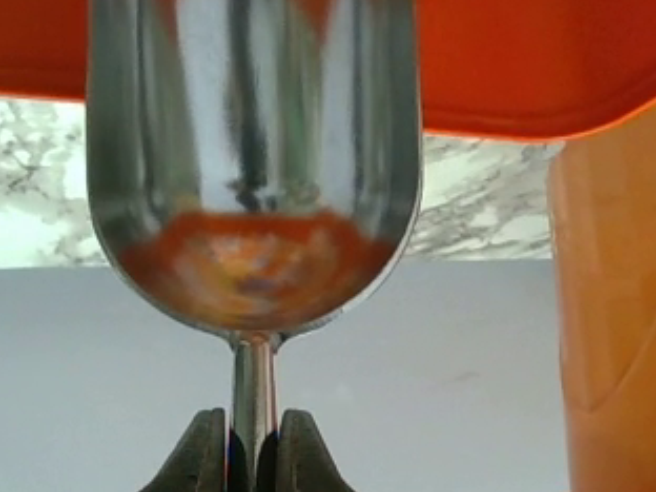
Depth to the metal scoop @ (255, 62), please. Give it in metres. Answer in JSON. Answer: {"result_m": 0.110}
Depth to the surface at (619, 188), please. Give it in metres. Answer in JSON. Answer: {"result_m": 0.295}
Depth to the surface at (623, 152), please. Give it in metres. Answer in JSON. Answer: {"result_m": 0.297}
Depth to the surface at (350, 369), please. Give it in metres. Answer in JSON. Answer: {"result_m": 0.594}
